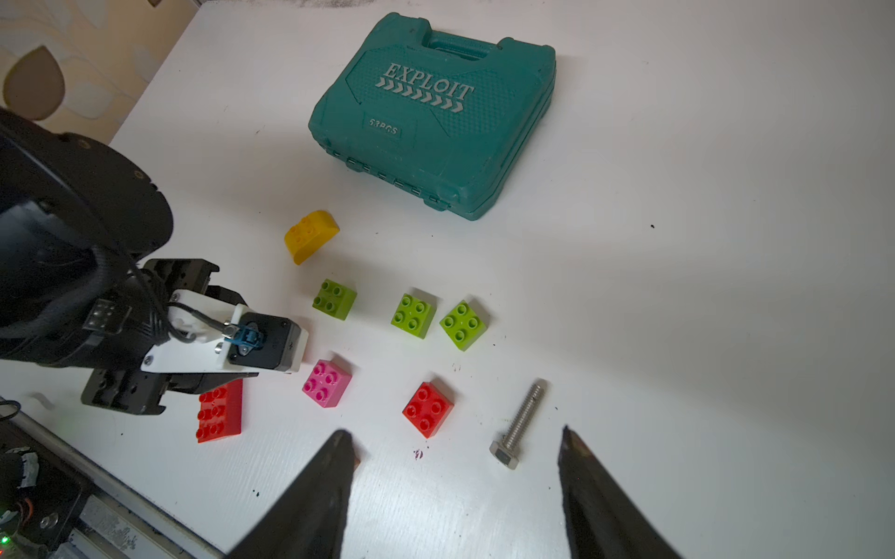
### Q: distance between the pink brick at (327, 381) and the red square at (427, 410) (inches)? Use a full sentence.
The segment joining the pink brick at (327, 381) and the red square at (427, 410) has a length of 4.0 inches.

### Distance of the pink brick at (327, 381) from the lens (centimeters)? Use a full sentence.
The pink brick at (327, 381) appears at a camera distance of 30.2 centimeters.

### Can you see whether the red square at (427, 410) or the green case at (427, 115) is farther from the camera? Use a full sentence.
Of the red square at (427, 410) and the green case at (427, 115), the more distant from the viewpoint is the green case.

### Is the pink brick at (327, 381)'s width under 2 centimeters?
No.

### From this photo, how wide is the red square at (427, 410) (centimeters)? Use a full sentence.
A gripper closing on the red square at (427, 410) needs an opening of about 3.3 centimeters.

